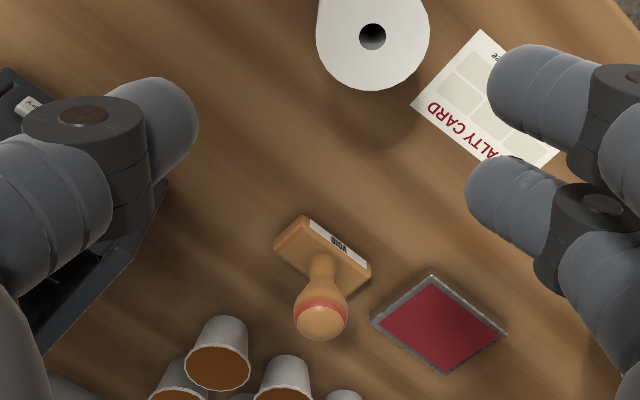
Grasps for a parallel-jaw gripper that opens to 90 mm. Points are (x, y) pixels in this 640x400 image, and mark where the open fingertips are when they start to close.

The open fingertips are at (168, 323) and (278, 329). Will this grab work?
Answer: Yes

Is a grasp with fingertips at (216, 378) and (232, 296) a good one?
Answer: No

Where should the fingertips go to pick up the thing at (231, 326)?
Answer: [[177, 330], [269, 348]]

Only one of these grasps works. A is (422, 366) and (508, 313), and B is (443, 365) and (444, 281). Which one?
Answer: A

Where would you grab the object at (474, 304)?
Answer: [[395, 349], [482, 287]]

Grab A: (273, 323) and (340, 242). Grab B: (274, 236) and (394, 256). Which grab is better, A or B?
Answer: A

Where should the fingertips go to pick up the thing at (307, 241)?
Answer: [[272, 263], [372, 315]]

